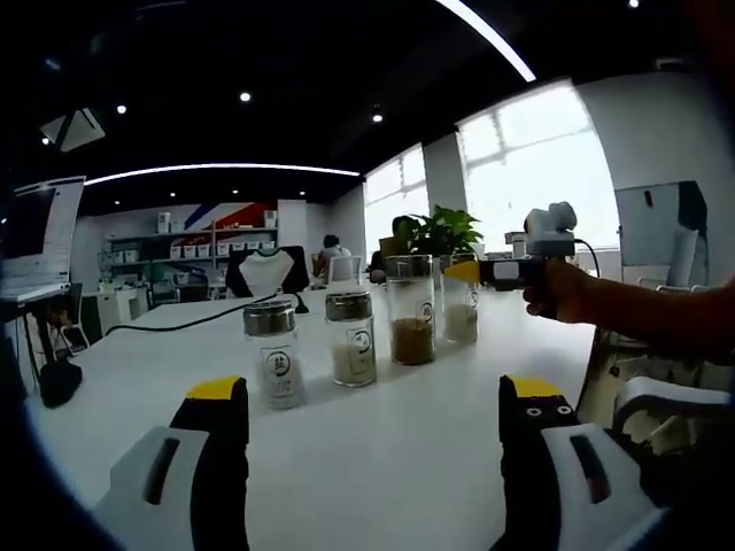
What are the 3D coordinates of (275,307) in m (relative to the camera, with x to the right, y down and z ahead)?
(-0.079, 0.026, 0.176)

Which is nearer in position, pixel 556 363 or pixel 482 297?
pixel 556 363

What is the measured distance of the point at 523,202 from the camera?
2.060 m

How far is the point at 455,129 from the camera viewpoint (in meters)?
2.573

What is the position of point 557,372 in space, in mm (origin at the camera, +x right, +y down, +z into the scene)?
(182, 98, 175)

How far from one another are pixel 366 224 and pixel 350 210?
0.678 meters

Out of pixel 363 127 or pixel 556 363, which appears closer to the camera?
pixel 556 363

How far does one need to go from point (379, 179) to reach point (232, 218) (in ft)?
10.722

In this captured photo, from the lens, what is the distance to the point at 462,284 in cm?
29.8

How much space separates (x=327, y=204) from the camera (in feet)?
18.427

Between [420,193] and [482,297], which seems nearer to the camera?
[482,297]

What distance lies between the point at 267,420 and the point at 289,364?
0.052 meters

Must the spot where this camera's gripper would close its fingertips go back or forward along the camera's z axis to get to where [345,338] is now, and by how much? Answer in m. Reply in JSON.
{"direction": "forward", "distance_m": 0.086}

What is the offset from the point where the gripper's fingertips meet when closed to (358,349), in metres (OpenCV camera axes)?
(-0.012, 0.018, 0.087)

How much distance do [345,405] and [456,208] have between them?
9.509 feet

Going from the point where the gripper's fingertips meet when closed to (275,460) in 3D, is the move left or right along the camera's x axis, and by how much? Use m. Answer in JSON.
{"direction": "left", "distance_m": 0.059}

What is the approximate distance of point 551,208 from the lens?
23.7 centimetres

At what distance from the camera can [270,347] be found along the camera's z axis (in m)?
0.167

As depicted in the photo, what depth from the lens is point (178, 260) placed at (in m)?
3.686

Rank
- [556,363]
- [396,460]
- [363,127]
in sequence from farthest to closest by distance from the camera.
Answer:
[363,127] > [556,363] > [396,460]

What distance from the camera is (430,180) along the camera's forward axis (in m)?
3.055

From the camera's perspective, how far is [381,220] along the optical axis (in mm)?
4107

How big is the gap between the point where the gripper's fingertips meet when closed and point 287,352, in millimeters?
83

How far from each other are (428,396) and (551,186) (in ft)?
8.119

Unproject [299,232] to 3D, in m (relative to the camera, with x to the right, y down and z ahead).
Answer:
(-1.701, -0.932, 5.148)

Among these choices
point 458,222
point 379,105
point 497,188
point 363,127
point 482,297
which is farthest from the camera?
point 363,127

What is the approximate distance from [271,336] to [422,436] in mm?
131
